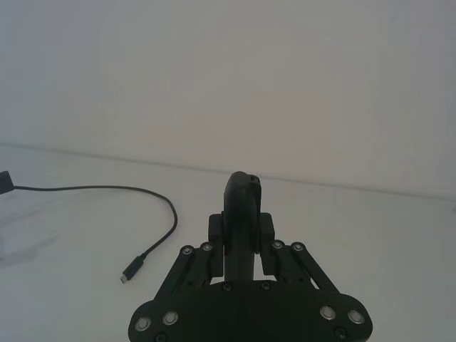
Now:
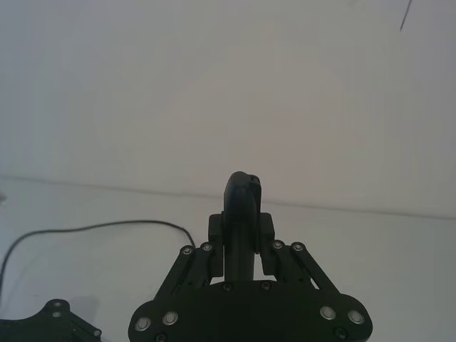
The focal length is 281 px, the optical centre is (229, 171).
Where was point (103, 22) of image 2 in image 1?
out of view
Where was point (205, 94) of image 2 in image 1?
[199, 56]
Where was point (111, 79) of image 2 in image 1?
[96, 33]
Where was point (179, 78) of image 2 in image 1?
[172, 36]
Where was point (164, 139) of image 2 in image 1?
[152, 104]
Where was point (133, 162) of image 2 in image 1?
[117, 127]
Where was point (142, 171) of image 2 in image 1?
[126, 138]
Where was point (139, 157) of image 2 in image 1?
[123, 122]
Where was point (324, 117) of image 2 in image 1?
[323, 89]
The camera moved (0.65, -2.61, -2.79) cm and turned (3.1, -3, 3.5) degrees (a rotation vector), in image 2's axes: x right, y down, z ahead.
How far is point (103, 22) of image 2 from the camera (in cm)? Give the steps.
Same point in image 1: out of view, so can't triangulate
Depth ~ 53.2 cm
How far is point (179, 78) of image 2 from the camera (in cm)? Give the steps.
Same point in image 1: (172, 36)
Lens distortion: small
Without the rotation = (172, 36) rotated by (-3.1, 3, -3.5) degrees = (181, 59)
Shift in y = 59 - 78 = -19 px
Pixels from centre = 59 - 171 = -112 px
Depth = (focal length * move down - pixels from centre * move ahead) / shift = (281 * (-2.61) - (-112) * (-2.79)) / (-19) = (-733.41 - 312.48) / (-19) = -1045.89 / (-19) = 55.0 cm
